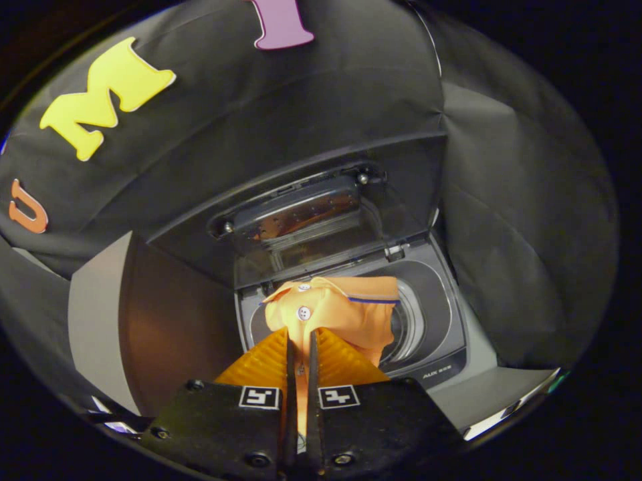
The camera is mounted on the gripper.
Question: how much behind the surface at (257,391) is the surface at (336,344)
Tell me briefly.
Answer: Depth difference is 1.9 inches.

